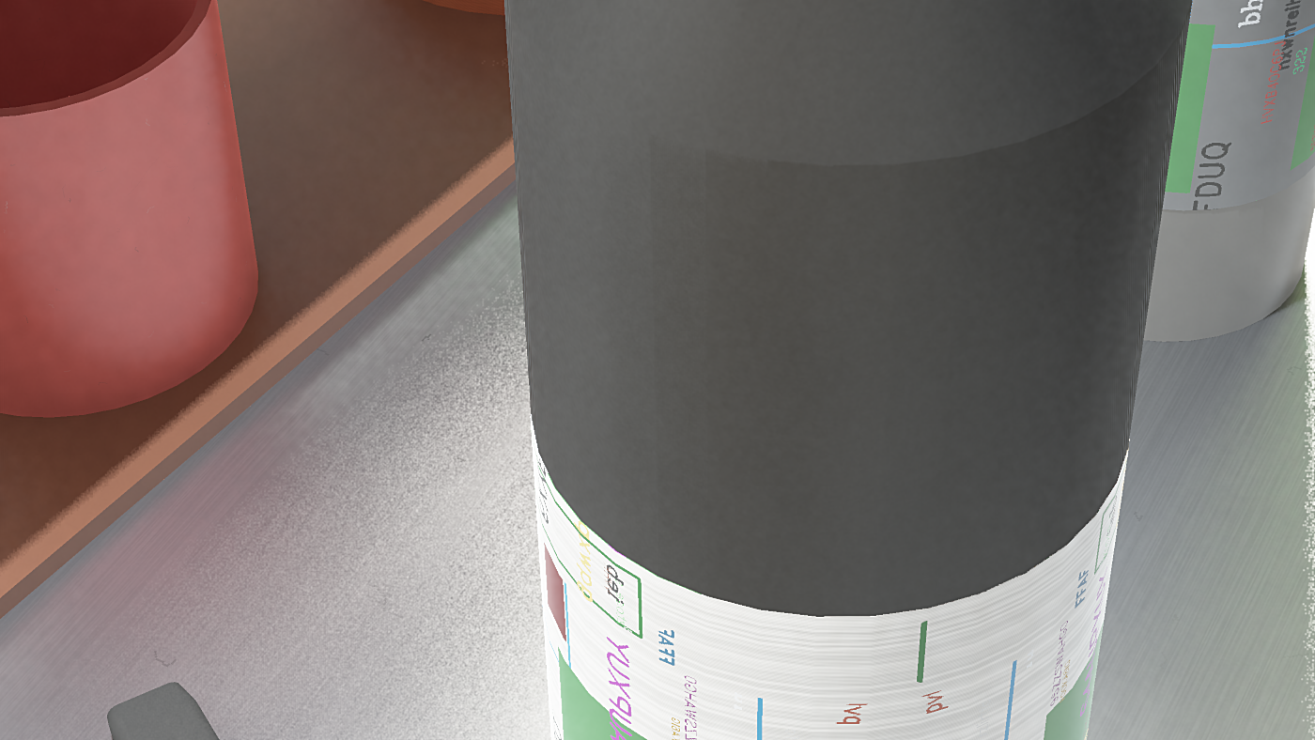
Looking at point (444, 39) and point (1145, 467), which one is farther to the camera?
point (444, 39)

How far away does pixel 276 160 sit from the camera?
68.1 centimetres

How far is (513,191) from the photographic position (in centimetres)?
67.8

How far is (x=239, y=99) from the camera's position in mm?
700

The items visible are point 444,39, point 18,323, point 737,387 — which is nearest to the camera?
point 737,387

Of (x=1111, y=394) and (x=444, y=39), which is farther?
(x=444, y=39)

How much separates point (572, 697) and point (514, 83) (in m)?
0.109

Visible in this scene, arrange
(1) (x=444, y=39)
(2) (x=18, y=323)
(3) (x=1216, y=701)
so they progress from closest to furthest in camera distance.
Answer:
(3) (x=1216, y=701)
(2) (x=18, y=323)
(1) (x=444, y=39)

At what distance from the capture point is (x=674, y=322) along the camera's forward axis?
332 mm

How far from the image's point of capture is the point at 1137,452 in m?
0.604

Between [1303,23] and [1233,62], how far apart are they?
0.017 m

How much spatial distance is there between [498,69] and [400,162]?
4.7 cm

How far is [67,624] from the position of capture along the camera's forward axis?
0.570m

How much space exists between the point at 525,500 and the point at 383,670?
58mm

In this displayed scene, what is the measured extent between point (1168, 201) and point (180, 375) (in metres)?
0.231

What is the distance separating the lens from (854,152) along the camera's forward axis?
0.307m

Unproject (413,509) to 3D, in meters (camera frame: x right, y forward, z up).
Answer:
(-0.054, 0.594, -0.031)

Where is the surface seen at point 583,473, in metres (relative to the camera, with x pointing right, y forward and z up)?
(-0.010, 0.366, -0.014)

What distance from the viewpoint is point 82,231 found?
0.577 meters

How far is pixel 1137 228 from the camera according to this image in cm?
34.0

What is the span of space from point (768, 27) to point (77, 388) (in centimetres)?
33.6

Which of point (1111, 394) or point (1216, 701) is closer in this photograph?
point (1111, 394)

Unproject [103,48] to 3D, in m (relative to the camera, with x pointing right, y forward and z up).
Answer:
(-0.134, 0.642, 0.078)
